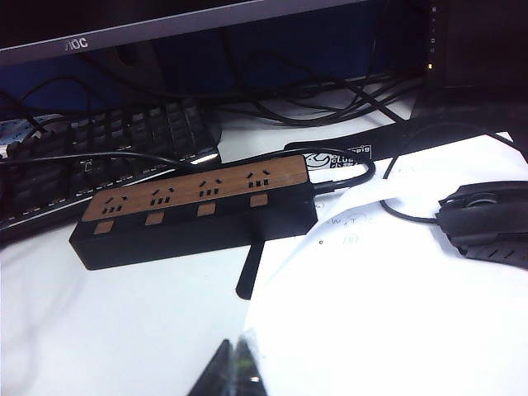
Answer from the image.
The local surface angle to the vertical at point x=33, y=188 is 80 degrees.
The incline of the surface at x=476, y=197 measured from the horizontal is 21 degrees.
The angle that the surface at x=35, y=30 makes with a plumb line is 0 degrees.
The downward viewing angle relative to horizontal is 37 degrees.
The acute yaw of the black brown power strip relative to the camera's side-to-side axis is 2 degrees.
